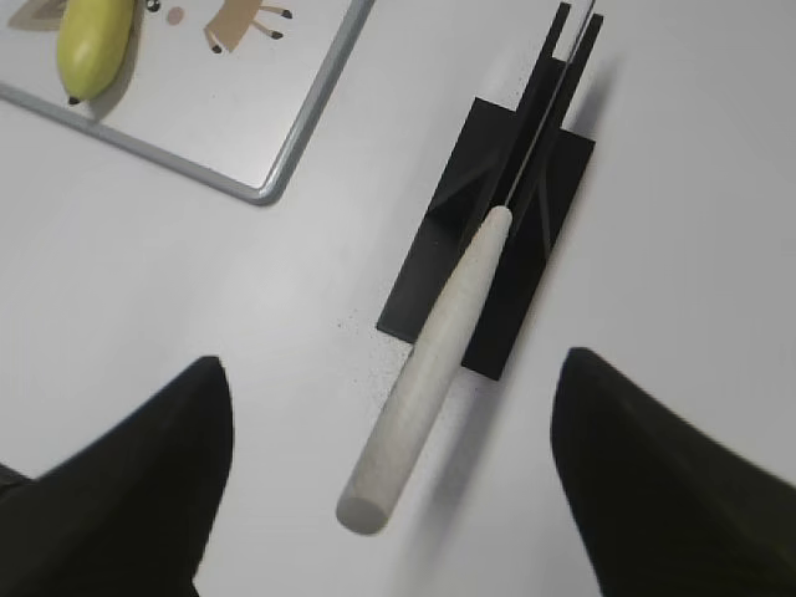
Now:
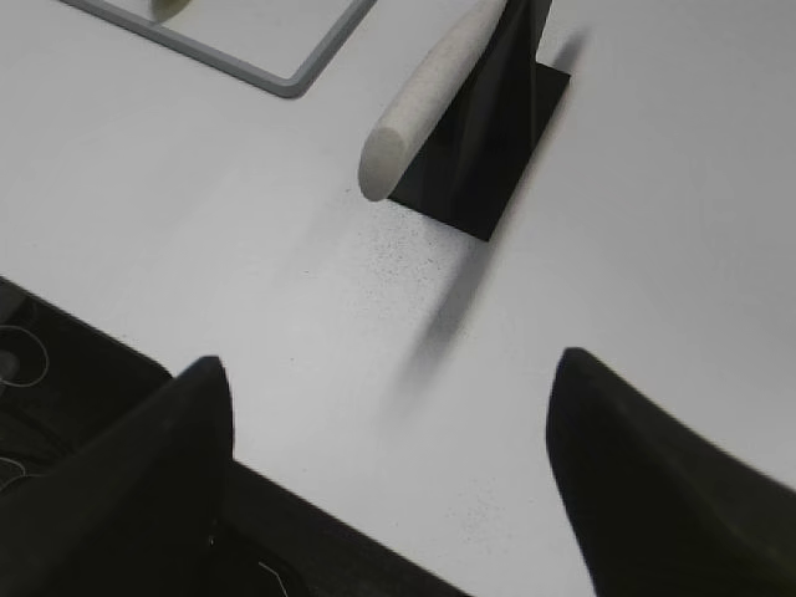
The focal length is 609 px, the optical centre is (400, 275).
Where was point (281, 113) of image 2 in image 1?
[254, 224]
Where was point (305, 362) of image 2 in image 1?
[311, 539]
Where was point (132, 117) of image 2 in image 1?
[89, 247]
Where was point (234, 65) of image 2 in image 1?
[193, 167]
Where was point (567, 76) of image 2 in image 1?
[591, 143]
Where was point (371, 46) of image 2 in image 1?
[350, 117]
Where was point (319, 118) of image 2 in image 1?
[298, 229]
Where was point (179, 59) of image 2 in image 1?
[129, 158]
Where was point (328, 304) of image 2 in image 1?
[330, 469]
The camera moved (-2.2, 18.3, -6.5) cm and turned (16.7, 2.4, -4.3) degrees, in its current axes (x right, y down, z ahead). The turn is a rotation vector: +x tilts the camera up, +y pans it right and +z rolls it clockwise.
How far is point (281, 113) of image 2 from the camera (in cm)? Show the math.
Match in image 1: (254, 224)
Lens distortion: small
With the camera's turn undone = (254, 224) rotated by (-16.7, -2.4, 4.3) degrees = (222, 392)
Parallax in y = 392 - 113 = 279 px
Pixels from centre = 392 - 275 = 117 px
Depth = (focal length * move down - pixels from centre * move ahead) / parallax = (609 * 18.3 - 117 * (-6.5)) / 279 = (11144.7 - (-760.5)) / 279 = 11905.2 / 279 = 42.7 cm
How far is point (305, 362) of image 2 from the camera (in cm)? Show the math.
Match in image 1: (311, 539)
Lens distortion: small
With the camera's turn undone = (311, 539) rotated by (-16.7, -2.4, 4.3) degrees = (233, 781)
Parallax in y = 781 - 362 = 419 px
Pixels from centre = 781 - 275 = 506 px
Depth = (focal length * move down - pixels from centre * move ahead) / parallax = (609 * 18.3 - 506 * (-6.5)) / 419 = (11144.7 - (-3289)) / 419 = 14433.7 / 419 = 34.4 cm
